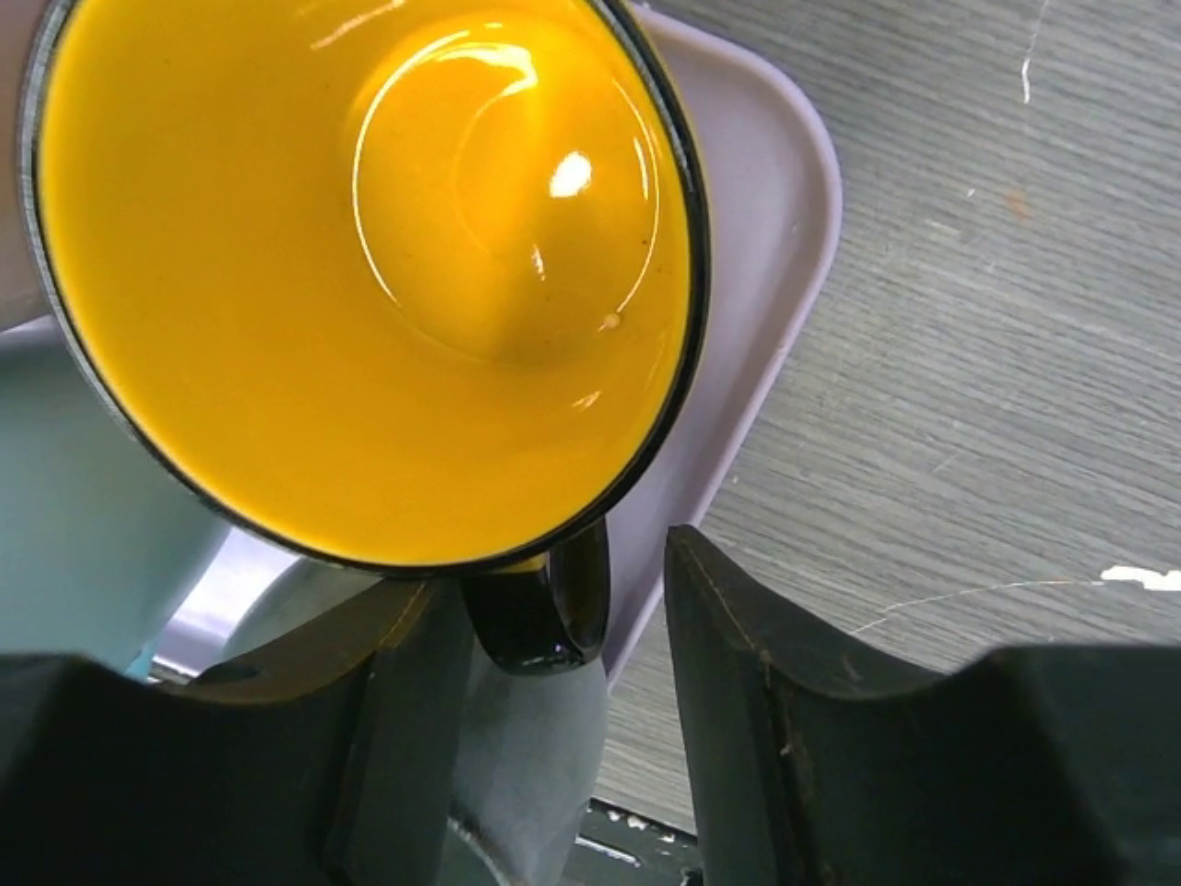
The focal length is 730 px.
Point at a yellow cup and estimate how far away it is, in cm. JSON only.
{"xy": [375, 250], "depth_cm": 14.3}
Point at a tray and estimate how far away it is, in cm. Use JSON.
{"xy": [768, 155], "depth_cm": 15.3}
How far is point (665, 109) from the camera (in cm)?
8.0
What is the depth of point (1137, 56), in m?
0.139
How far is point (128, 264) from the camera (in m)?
0.104
